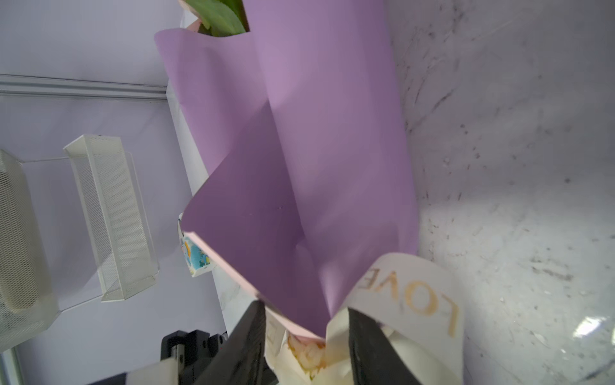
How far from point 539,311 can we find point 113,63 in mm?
775

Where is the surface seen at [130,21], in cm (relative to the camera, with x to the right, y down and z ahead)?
(-33.9, -30.2, 42.1)

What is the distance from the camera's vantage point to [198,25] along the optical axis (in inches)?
7.23

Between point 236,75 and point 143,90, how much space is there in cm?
62.7

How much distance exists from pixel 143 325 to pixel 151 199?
307 mm

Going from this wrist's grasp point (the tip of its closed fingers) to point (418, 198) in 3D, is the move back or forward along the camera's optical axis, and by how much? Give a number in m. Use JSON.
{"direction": "forward", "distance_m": 0.050}

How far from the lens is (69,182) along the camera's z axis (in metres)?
0.509

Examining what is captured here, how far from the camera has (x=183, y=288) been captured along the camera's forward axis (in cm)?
62.1

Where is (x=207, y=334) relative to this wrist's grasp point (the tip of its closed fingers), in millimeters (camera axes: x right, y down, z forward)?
(-93, 85, 117)

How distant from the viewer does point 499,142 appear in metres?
0.109

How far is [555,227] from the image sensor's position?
0.100 meters

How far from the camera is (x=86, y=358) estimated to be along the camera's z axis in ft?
1.604

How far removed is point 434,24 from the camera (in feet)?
0.391

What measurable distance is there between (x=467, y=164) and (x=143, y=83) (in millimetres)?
772

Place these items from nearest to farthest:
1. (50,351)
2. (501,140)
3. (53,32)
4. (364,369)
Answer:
(364,369) → (501,140) → (53,32) → (50,351)

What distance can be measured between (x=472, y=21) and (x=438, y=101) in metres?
0.036

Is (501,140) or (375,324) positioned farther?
(501,140)

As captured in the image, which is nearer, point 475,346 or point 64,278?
point 475,346

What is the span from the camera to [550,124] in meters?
0.095

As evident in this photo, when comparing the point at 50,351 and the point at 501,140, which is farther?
the point at 50,351

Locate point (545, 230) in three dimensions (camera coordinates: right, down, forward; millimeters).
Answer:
(115, 20, 103)

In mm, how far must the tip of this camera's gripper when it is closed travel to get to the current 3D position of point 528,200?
119

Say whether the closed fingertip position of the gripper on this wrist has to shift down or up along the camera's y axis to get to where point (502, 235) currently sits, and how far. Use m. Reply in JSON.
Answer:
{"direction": "up", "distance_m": 0.026}

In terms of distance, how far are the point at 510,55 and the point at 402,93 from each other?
0.165ft

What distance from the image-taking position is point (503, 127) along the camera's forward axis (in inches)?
4.19

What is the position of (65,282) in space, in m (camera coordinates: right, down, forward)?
(-0.536, 0.201, 0.485)

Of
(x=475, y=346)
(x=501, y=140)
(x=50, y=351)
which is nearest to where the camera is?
(x=501, y=140)
